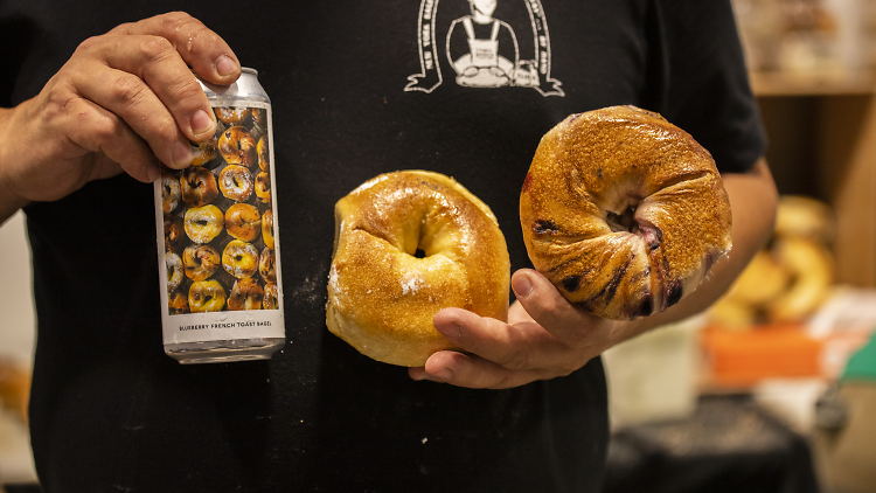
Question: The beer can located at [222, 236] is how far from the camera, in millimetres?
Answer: 477 millimetres

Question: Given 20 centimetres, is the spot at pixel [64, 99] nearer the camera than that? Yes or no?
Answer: No

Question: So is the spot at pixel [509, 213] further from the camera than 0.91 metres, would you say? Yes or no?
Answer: No

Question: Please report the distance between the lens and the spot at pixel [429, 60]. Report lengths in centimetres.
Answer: 56.2 centimetres

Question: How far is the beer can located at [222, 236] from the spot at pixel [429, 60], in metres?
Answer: 0.177 metres

